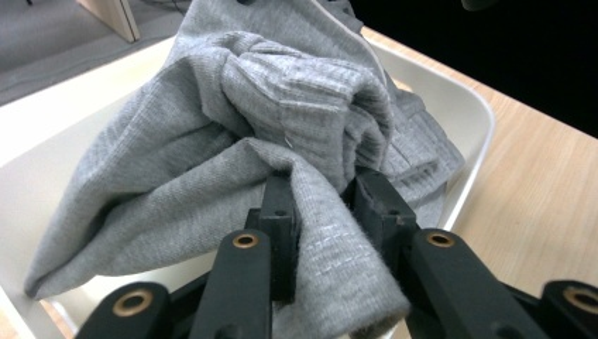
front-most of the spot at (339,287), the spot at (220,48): spot at (339,287)
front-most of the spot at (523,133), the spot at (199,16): spot at (199,16)
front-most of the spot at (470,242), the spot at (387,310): spot at (387,310)
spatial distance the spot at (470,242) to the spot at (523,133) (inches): 6.7
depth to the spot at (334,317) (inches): 2.5
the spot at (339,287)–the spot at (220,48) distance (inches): 3.3
